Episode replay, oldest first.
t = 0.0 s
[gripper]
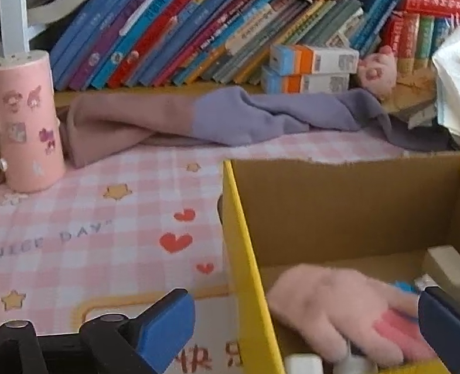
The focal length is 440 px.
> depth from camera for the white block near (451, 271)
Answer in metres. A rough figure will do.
0.34
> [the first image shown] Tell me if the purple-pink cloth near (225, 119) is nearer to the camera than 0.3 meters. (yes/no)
No
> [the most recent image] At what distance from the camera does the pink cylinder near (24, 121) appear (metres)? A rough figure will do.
0.48
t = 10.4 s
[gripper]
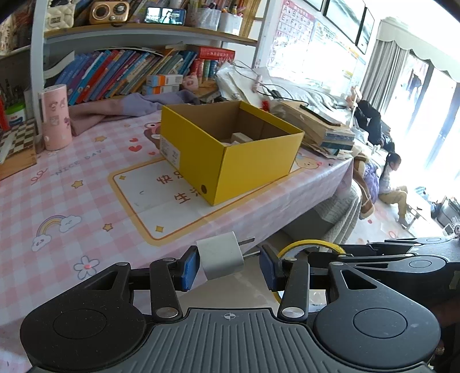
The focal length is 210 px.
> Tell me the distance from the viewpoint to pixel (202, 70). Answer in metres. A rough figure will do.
0.88
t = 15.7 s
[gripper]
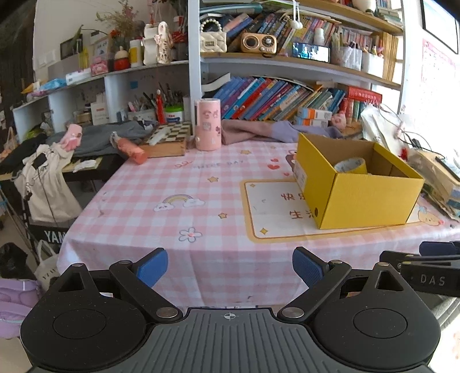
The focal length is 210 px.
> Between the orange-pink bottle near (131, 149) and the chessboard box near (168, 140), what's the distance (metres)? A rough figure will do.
0.12
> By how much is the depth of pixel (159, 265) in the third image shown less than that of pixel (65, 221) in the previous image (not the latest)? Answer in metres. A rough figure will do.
0.16
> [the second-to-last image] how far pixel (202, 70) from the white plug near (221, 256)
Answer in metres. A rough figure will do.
1.00
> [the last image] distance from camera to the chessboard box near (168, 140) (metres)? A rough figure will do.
0.63
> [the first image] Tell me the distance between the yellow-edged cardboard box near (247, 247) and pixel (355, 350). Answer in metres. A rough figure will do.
0.12
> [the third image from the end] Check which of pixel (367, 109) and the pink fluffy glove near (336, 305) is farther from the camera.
pixel (367, 109)
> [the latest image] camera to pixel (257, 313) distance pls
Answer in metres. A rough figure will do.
0.06
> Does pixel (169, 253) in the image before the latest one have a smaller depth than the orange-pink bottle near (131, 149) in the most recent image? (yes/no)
Yes
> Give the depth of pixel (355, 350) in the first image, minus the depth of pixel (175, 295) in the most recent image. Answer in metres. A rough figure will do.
-0.11
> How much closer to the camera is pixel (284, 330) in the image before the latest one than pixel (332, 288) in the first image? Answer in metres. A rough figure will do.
0.28
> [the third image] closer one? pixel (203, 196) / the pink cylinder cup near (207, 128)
pixel (203, 196)
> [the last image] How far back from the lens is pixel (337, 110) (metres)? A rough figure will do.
0.83
